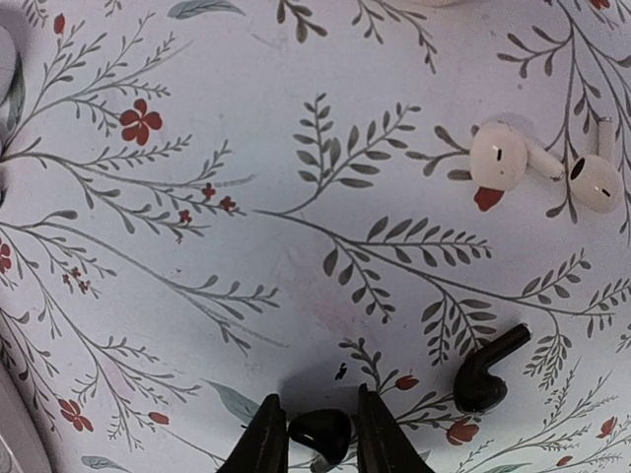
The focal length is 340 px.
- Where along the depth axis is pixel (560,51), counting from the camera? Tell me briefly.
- The depth of pixel (560,51) is 3.0 in.
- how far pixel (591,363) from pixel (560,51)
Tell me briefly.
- The estimated distance from pixel (560,51) to pixel (591,363) is 4.3 in.
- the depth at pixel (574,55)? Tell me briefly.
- The camera sees pixel (574,55) at a depth of 3.0 in.
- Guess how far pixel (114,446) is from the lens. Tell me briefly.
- Looking through the camera, pixel (114,446) is about 4.1 in away.
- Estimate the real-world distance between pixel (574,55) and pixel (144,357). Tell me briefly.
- Measured point to point, pixel (574,55) and pixel (144,357) are 6.8 in apart.
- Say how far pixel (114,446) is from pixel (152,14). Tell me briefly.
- Straight-line distance, pixel (114,446) to pixel (152,14): 6.4 in.
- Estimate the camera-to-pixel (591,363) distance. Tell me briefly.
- The z-distance from the camera to pixel (591,363) is 3.5 in.
